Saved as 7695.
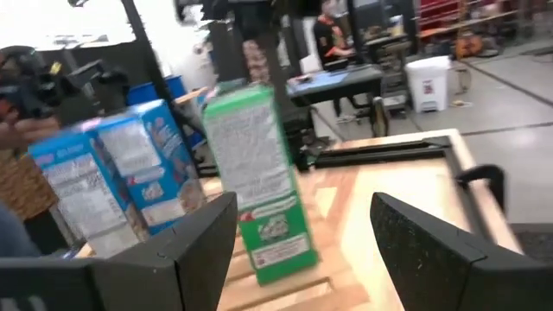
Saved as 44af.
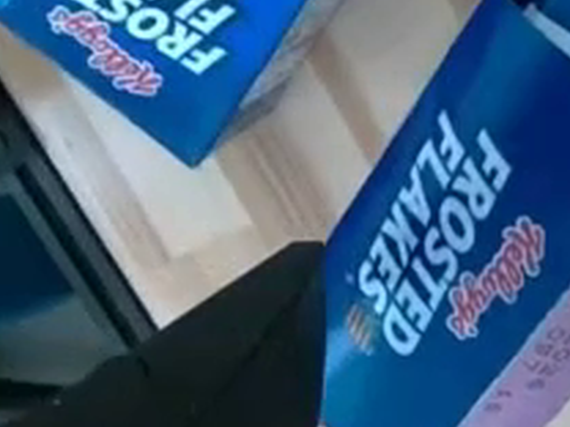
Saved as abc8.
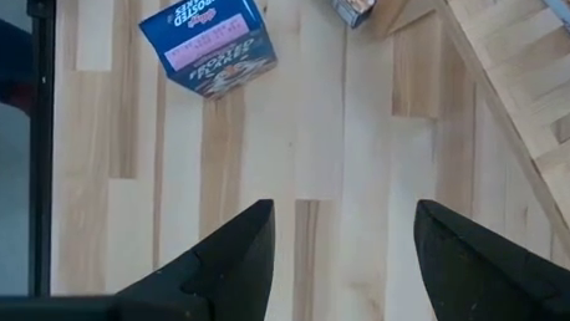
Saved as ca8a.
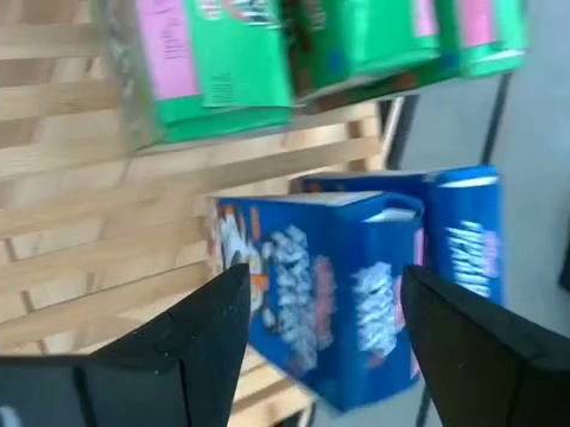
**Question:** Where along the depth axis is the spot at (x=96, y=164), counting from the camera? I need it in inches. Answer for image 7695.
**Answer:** 9.0

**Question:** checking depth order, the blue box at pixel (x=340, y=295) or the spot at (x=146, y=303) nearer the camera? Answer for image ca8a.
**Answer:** blue box at pixel (x=340, y=295)

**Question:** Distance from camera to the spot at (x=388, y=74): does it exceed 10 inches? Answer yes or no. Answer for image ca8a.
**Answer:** no

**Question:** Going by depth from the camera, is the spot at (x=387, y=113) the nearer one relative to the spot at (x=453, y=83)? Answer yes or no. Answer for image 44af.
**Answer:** no

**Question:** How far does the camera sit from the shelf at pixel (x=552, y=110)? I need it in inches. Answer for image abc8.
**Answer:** 7.7

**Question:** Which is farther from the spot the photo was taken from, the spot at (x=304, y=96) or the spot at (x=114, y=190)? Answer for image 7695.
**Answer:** spot at (x=304, y=96)

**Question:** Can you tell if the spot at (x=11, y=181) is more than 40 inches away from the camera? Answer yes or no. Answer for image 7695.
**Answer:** yes

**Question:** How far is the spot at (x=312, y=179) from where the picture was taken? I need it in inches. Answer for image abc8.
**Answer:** 14.7

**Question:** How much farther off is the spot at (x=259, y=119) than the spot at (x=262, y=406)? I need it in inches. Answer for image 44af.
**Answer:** 6.9

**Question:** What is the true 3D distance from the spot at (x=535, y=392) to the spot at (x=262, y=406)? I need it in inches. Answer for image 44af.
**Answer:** 1.9

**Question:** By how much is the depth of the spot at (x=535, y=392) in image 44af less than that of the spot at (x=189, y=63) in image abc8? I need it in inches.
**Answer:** 5.7

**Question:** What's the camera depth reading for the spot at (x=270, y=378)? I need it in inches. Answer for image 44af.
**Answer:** 3.2

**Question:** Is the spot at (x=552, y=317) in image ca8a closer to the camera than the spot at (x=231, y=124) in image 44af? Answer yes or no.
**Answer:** no

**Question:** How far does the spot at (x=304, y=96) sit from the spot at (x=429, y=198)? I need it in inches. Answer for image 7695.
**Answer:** 26.3

